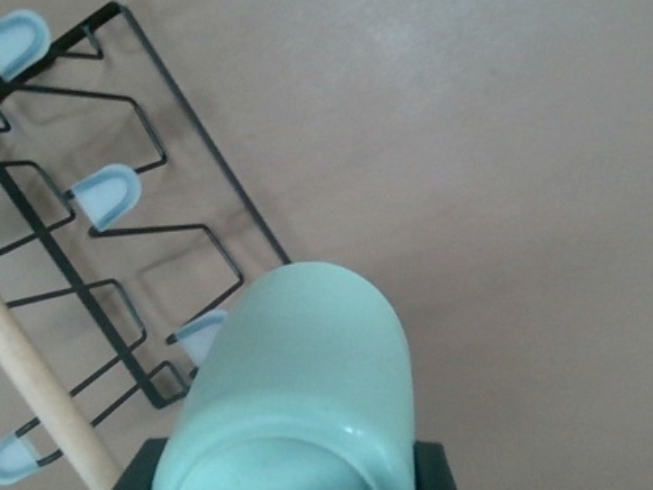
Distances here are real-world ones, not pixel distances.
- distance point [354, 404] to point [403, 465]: 0.6 inches
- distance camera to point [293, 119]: 14.7 inches
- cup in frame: Yes
